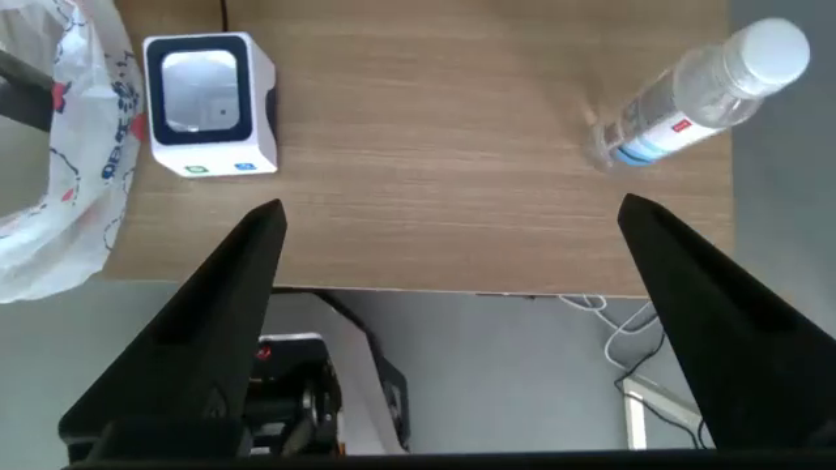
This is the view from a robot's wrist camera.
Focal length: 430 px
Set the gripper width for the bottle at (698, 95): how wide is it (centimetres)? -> Close to 5.4 cm.
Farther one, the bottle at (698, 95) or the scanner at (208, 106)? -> The scanner is further.
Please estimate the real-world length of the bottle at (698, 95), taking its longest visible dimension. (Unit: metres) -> Estimated 0.167 m.
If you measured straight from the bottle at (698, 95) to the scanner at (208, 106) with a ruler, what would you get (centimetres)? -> Roughly 36.5 cm in a straight line.
